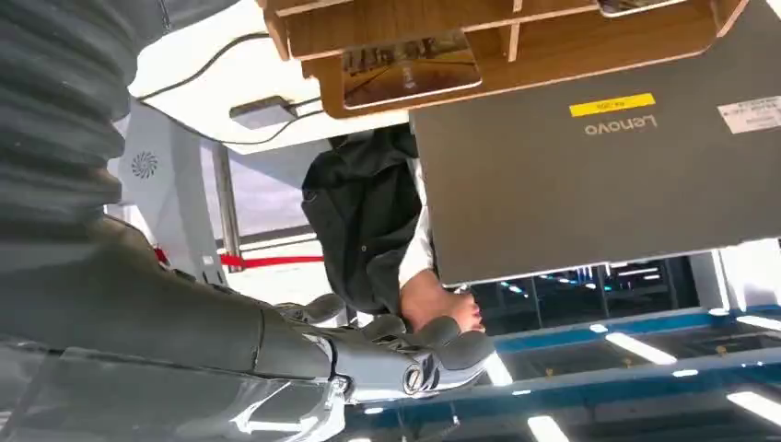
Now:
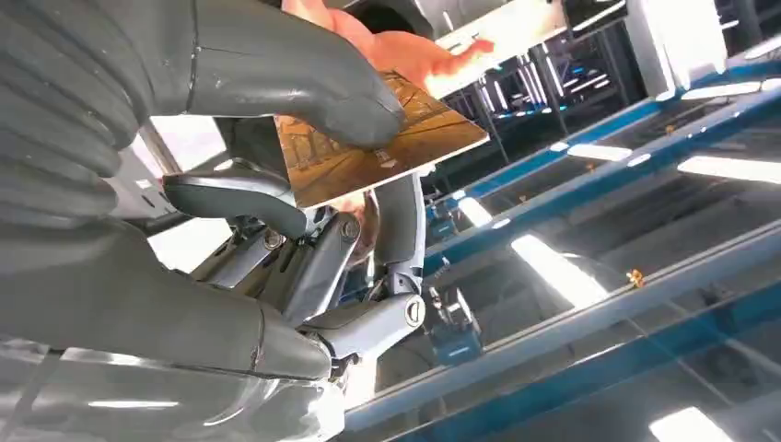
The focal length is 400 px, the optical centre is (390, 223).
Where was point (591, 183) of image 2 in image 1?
[626, 381]
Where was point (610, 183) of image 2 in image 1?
[647, 388]
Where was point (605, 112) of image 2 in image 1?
[652, 308]
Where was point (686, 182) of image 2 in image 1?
[733, 415]
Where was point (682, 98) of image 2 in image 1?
[737, 319]
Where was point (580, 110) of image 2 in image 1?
[626, 297]
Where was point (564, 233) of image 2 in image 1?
[585, 427]
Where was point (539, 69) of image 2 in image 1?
hidden
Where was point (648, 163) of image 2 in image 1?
[695, 380]
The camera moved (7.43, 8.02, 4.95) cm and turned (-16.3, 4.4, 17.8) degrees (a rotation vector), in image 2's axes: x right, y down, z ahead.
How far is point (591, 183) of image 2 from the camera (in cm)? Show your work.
Same point in image 1: (626, 381)
Lens distortion: small
Without the rotation = (626, 381) rotated by (16.3, -4.4, -17.8) degrees = (595, 191)
Parallax in y = 191 − 183 = 8 px, too small to triangulate
Estimated depth ≈ 391.9 cm
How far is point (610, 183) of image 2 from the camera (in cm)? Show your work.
Same point in image 1: (647, 388)
Lens distortion: small
Without the rotation = (647, 388) rotated by (16.3, -4.4, -17.8) degrees = (613, 191)
Parallax in y = 191 − 183 = 8 px, too small to triangulate
Estimated depth ≈ 392.6 cm
